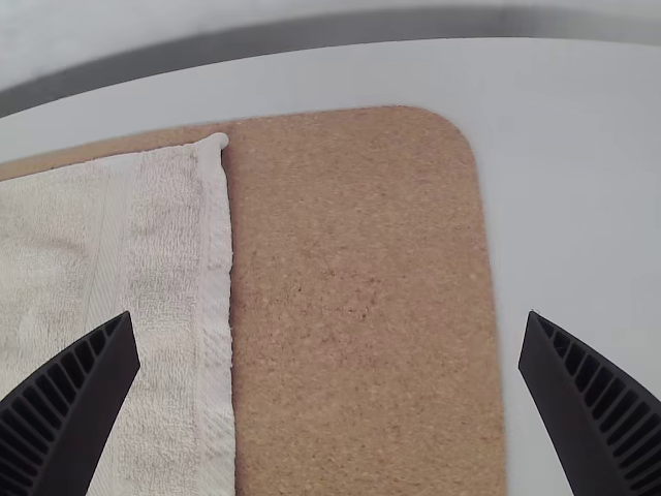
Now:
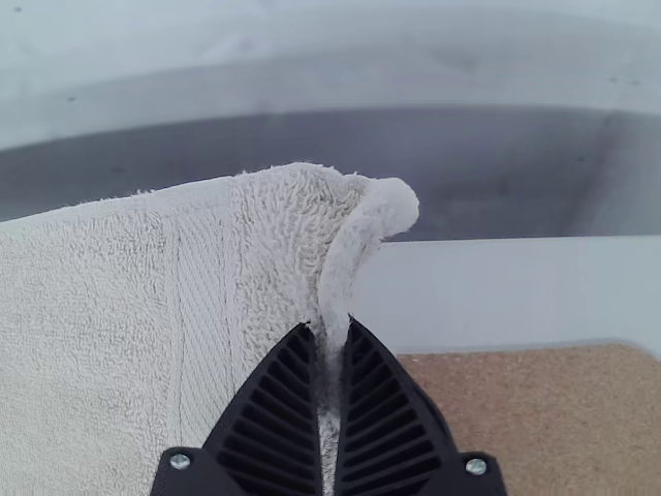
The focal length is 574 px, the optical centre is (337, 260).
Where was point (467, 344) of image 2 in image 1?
[277, 112]
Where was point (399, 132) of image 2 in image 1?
[316, 38]
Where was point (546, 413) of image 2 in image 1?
[335, 152]
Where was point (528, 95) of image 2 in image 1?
out of view
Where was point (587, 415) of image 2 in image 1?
[372, 154]
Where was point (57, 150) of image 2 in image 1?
[41, 85]
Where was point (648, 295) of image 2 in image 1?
[439, 75]
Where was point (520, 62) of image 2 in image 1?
out of view
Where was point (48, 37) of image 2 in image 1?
out of view
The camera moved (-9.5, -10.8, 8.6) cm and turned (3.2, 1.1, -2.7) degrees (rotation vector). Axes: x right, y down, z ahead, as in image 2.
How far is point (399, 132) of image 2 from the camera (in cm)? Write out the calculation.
Match in image 1: (316, 38)
Lens distortion: too large to triangulate
Estimated depth ≈ 60.7 cm
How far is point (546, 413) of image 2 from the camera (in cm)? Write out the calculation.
Match in image 1: (335, 152)
Lens distortion: too large to triangulate
Estimated depth ≈ 22.4 cm
